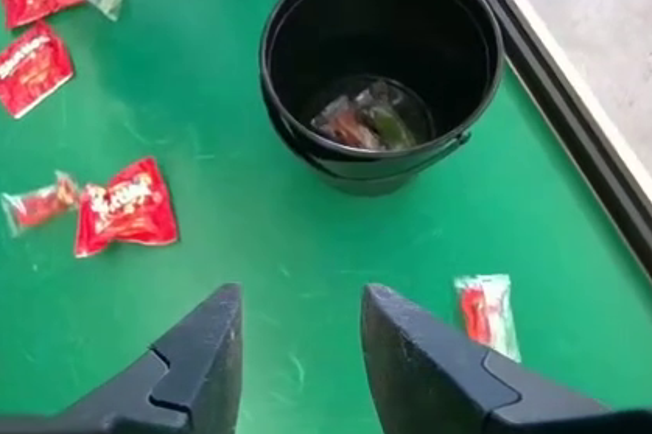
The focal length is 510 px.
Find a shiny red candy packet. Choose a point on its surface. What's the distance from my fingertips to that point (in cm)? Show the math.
Where the fingertips would meet: pixel (316, 313), depth ≈ 10.9 cm
Shiny red candy packet: pixel (125, 209), depth ≈ 40.8 cm
Forward = object depth - fingertip depth = 40.8 - 10.9 = 29.9 cm
Right of the fingertips ≈ -12.4 cm
Down from the fingertips ≈ -3.3 cm
Distance = sqrt(forward^2 + right^2 + down^2) = sqrt(29.9^2 + (-12.4)^2 + (-3.3)^2) = 32.5 cm
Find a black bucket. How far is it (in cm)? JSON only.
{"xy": [378, 19], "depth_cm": 37.2}
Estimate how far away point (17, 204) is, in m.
0.429
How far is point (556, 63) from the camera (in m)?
0.402
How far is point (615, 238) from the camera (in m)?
0.371
